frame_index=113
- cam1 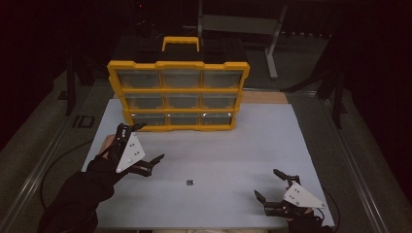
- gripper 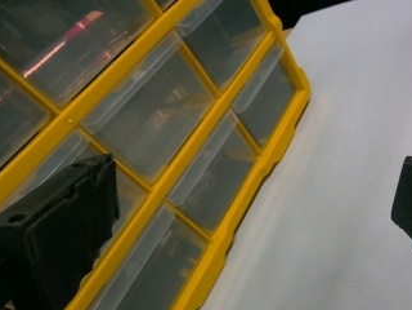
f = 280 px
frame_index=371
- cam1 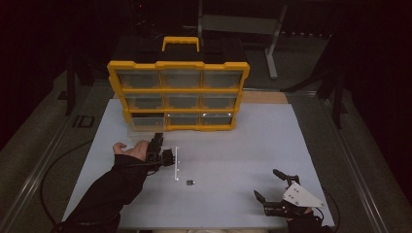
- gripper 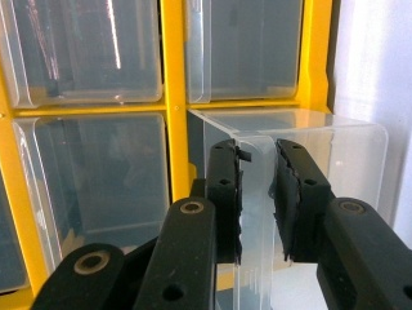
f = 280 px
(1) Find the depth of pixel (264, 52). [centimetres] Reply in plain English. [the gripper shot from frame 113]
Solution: The distance from the camera to pixel (264, 52) is 33.1 cm.
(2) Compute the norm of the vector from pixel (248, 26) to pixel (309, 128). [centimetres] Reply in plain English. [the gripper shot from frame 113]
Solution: Pixel (309, 128) lies at a distance from pixel (248, 26) of about 14.9 cm.
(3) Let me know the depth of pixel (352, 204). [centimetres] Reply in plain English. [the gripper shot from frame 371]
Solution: Along the camera's viewing axis, pixel (352, 204) is 7.1 cm out.
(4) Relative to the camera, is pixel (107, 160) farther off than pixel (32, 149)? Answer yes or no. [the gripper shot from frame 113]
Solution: No.
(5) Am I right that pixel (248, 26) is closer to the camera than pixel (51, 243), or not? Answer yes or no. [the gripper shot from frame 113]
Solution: No.
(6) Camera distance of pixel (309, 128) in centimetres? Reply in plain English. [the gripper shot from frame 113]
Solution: In camera coordinates, pixel (309, 128) has a depth of 36.2 cm.
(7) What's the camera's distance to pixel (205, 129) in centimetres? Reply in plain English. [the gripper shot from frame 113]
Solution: Pixel (205, 129) lies at roughly 28.1 cm from the camera.
